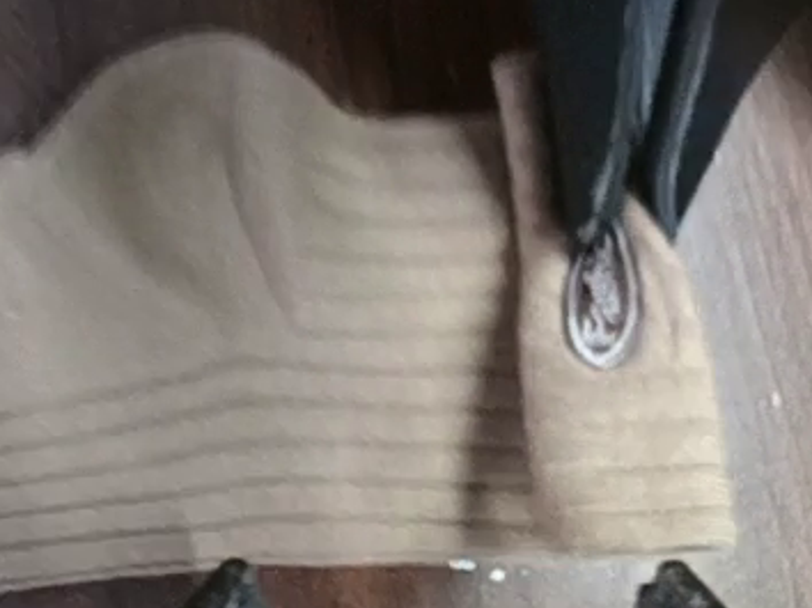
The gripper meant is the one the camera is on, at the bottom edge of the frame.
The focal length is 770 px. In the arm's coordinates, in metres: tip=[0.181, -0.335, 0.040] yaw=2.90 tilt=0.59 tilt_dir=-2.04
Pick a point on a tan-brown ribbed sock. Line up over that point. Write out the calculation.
Tan-brown ribbed sock: pixel (246, 317)
Spot straight below the gripper: (419, 532)
Error right in the picture ≈ -0.030 m
Error up in the picture ≈ 0.038 m
Picture right, in the arm's axes = (cos(yaw), sin(yaw)) = (cos(2.90), sin(2.90)) = (-0.971, 0.239)
Picture up, in the arm's axes = (-sin(yaw), cos(yaw)) = (-0.239, -0.971)
Move = error right * picture right + error up * picture up = -0.030 * (-0.971, 0.239) + 0.038 * (-0.239, -0.971) = (0.020, -0.044) m
New position = tip + move = (0.181, -0.335) + (0.020, -0.044) = (0.201, -0.379) m
Length of the move = sqrt(0.020^2 + (-0.044)^2) = 0.048 m
Lined up to begin with (within 0.02 m)? 0.048 >= 0.02, so no
